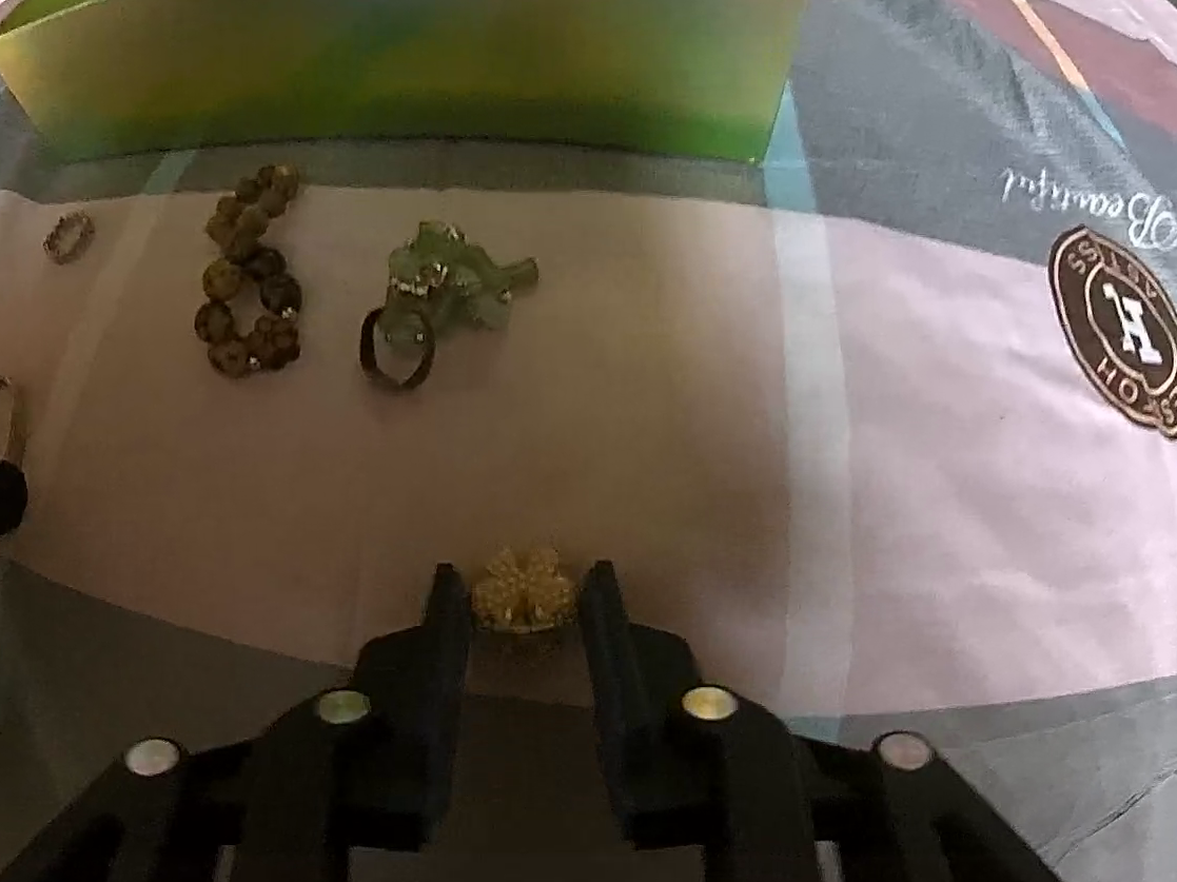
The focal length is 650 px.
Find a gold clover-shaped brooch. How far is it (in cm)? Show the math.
Pixel: (517, 600)
Edge pixels: (523, 561), (525, 634)
Apparent size = sqrt((525 - 523)^2 + (634 - 561)^2) = 73 px
Actual size: about 1.4 cm
Distance from the camera = focal length * actual size / apparent size = 650 * 1.4 / 73 = 12.5 cm
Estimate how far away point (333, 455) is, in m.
0.14
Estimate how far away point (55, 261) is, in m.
0.18
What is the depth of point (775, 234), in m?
0.17
